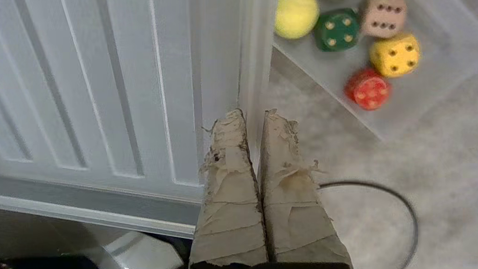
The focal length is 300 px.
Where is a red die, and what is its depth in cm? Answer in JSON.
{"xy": [367, 89], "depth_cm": 41.9}
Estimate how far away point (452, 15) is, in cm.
38.3
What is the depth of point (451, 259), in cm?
59.4
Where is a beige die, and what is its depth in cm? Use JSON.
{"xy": [382, 17], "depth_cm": 37.8}
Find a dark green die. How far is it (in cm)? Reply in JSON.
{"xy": [337, 29], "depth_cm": 38.6}
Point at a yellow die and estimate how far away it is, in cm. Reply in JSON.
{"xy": [395, 55], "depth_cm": 39.6}
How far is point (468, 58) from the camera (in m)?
0.40
